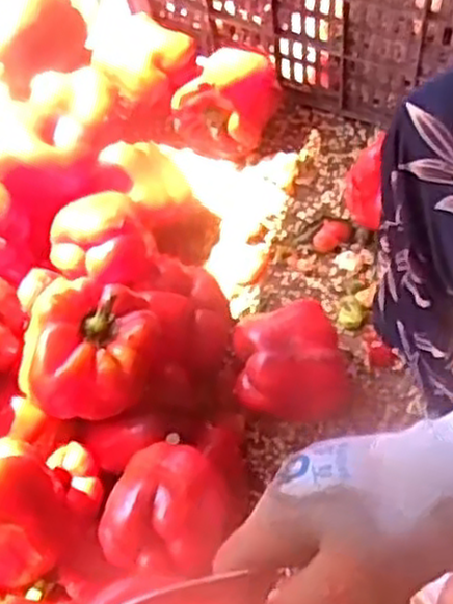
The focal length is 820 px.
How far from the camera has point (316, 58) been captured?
916mm

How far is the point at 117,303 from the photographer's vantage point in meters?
0.662

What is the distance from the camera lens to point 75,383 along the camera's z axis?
0.631 metres

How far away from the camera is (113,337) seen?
655 mm

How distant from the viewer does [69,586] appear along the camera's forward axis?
652 mm

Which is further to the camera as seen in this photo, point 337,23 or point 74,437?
point 337,23

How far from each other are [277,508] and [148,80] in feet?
2.168

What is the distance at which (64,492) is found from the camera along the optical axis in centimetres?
67.3

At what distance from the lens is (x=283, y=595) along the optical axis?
33.8cm

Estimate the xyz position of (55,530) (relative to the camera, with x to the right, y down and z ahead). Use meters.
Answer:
(-0.128, 0.171, 0.622)

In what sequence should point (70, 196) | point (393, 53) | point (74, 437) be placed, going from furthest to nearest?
1. point (393, 53)
2. point (70, 196)
3. point (74, 437)

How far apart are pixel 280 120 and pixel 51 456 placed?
0.486 metres

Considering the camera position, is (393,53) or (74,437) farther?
(393,53)

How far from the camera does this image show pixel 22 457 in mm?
615

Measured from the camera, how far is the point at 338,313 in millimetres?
810

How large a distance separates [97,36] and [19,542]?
740mm

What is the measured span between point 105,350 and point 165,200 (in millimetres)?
241

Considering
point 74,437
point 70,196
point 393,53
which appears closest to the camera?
point 74,437

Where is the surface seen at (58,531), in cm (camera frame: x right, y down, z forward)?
(-12.6, 17.2, 62.4)

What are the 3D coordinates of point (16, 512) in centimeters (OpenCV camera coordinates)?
(-15.1, 15.1, 59.9)

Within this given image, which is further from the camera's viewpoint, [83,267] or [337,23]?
[337,23]

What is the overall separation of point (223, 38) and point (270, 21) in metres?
0.073

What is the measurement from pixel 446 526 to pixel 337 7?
0.647 meters
